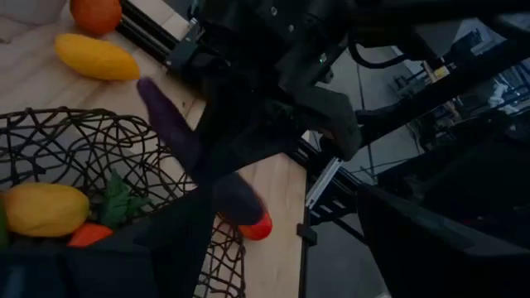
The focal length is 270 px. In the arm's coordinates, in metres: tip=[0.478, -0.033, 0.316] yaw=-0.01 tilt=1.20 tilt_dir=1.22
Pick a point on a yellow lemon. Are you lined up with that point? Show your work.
Yellow lemon: at (46, 207)
Going straight down, the gripper lands: below the picture
Gap right in the picture ≈ -0.086 m
Gap up in the picture ≈ 0.075 m
Picture right, in the arm's axes = (cos(yaw), sin(yaw)) = (cos(-0.01), sin(-0.01)) = (1.000, -0.010)
Picture up, in the arm's axes = (-sin(yaw), cos(yaw)) = (0.010, 1.000)
Move = gap right × picture right + gap up × picture up = -0.086 × (1.000, -0.010) + 0.075 × (0.010, 1.000) = (-0.085, 0.076) m
Target = tip + move = (0.478, -0.033) + (-0.085, 0.076) = (0.393, 0.043) m
Length of the move = √((-0.085)² + 0.076²) = 0.114 m
Lined up (within 0.02 m)? 0.114 ≥ 0.02, so no
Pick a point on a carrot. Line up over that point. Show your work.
Carrot: at (91, 232)
Going straight down, the gripper lands: below the picture
Gap right in the picture ≈ -0.039 m
Gap up in the picture ≈ 0.068 m
Picture right, in the arm's axes = (cos(yaw), sin(yaw)) = (cos(-0.01), sin(-0.01)) = (1.000, -0.010)
Picture up, in the arm's axes = (-sin(yaw), cos(yaw)) = (0.010, 1.000)
Move = gap right × picture right + gap up × picture up = -0.039 × (1.000, -0.010) + 0.068 × (0.010, 1.000) = (-0.038, 0.068) m
Target = tip + move = (0.478, -0.033) + (-0.038, 0.068) = (0.440, 0.035) m
Length of the move = √((-0.038)² + 0.068²) = 0.078 m
Lined up before moving (within 0.02 m)? 0.078 ≥ 0.02, so no
